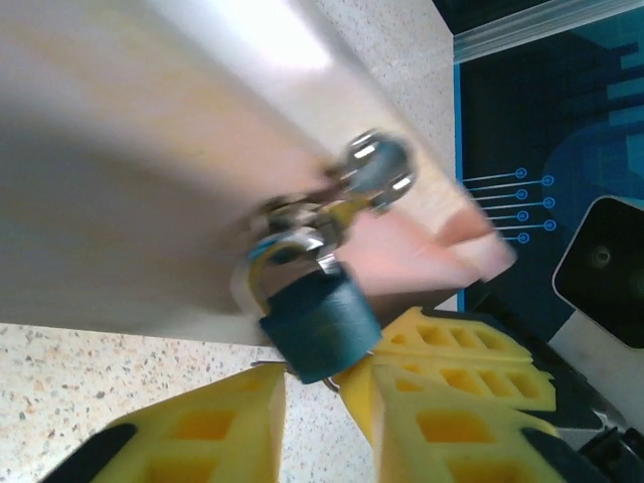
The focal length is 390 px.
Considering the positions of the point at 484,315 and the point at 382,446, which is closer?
the point at 382,446

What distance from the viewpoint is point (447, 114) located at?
63.7cm

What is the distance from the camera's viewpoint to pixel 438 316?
13.7 cm

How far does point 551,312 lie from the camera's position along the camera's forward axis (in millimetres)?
604

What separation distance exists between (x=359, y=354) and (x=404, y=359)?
0.026 meters

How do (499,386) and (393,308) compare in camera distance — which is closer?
(499,386)

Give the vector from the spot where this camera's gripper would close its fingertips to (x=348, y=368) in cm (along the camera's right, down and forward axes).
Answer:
(0.6, 0.1, 1.4)

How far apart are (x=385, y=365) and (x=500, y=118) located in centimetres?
71.8

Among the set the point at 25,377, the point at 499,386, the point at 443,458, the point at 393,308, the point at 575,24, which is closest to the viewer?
the point at 443,458

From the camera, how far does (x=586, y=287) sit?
0.140 m

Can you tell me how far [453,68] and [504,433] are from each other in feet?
2.381

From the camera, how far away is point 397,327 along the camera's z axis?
0.407ft

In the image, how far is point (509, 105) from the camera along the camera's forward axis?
26.90 inches

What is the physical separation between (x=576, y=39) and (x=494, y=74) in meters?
0.128

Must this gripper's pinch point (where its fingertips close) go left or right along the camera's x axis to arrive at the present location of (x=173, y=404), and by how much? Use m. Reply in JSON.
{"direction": "left", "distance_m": 0.028}

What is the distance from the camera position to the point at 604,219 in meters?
0.136

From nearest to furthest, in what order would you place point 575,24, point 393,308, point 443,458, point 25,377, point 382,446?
1. point 443,458
2. point 382,446
3. point 393,308
4. point 25,377
5. point 575,24

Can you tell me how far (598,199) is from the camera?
139 millimetres

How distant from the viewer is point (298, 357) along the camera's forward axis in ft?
0.286

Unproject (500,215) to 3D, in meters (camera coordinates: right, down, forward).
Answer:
(0.305, -0.043, 0.667)

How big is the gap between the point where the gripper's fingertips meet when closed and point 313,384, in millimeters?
239

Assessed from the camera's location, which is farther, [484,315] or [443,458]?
[484,315]

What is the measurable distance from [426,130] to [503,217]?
8.99 inches

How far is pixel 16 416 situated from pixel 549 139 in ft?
2.399

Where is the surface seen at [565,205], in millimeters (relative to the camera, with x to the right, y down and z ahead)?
(383, -55, 612)

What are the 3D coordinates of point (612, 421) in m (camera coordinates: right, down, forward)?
(0.091, 0.056, 0.121)

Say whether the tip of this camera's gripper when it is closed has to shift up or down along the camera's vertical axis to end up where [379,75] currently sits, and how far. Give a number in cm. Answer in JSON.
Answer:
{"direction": "up", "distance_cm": 22.3}
